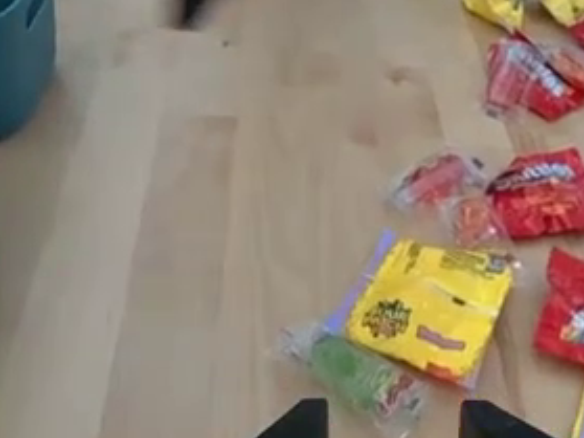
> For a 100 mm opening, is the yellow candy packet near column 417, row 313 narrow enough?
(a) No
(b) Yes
b
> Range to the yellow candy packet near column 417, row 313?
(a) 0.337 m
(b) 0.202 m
a
